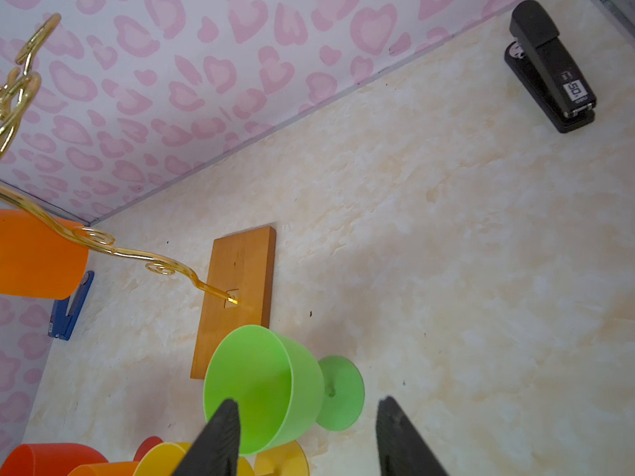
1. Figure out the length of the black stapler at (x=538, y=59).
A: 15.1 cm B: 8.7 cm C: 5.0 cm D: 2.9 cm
A
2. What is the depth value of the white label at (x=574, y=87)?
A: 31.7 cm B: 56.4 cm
A
